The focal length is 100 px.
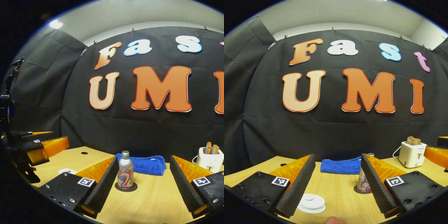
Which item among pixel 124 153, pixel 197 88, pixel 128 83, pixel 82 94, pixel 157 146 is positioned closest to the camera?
pixel 124 153

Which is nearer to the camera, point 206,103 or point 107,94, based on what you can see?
point 206,103

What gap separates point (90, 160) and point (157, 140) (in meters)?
0.437

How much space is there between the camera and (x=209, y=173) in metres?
0.046

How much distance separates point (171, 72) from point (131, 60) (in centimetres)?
30.1

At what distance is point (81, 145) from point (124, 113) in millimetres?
535

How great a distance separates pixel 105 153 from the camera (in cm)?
69.0

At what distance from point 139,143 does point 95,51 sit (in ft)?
3.565

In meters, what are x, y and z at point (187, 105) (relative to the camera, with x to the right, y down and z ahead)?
(0.365, -0.043, 0.392)

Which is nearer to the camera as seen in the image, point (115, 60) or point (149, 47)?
point (149, 47)

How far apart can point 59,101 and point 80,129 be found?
406 mm

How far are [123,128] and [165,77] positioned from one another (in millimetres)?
428

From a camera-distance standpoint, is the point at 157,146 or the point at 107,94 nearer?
the point at 157,146

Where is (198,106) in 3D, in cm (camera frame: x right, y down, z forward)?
(42.2, -3.6, 35.8)

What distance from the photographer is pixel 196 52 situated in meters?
0.345

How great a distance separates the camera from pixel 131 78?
58.5 centimetres

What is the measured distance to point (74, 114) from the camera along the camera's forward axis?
0.899 metres

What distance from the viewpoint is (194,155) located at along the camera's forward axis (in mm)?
371

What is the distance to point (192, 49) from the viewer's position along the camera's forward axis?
1.172 ft

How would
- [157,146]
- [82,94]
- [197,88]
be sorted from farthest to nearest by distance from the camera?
[82,94]
[157,146]
[197,88]

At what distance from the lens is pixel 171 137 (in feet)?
1.486

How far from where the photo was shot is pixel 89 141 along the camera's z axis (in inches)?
31.16

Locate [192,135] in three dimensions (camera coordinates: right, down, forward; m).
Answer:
(0.404, 0.142, 0.380)
